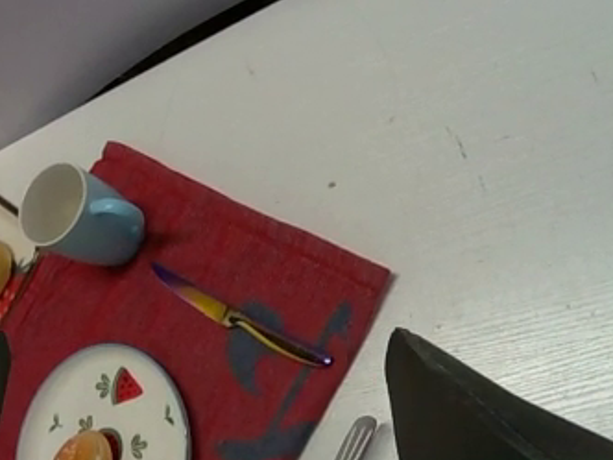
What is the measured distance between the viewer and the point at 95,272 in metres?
0.713

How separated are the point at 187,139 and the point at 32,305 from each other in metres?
0.240

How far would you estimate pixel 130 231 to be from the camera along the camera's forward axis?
66.8cm

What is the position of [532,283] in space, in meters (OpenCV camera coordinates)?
(0.159, 0.039, 0.531)

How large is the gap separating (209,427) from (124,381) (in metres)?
0.104

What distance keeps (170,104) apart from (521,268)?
401 mm

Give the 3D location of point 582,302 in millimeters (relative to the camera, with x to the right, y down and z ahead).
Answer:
(187, 50, 513)

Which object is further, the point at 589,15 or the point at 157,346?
the point at 157,346

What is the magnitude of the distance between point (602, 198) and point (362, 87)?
22.4 centimetres

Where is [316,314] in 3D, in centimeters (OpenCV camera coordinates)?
(0.7, 6.9, 59.1)

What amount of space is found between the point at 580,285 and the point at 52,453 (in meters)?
0.488

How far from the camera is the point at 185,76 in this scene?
75.9 cm

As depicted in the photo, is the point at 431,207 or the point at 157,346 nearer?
the point at 431,207

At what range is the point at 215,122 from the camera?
28.33 inches

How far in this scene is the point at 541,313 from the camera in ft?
1.712

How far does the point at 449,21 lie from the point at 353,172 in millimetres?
150

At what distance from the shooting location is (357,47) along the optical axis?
0.670 metres

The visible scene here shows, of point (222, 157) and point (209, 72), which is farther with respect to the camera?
point (209, 72)

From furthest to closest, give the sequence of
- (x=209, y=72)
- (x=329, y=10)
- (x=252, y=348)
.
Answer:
(x=209, y=72) → (x=329, y=10) → (x=252, y=348)

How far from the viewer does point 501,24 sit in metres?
0.611

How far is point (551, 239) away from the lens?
0.537 metres

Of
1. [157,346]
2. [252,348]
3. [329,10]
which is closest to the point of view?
[252,348]

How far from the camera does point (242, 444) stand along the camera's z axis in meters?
0.581
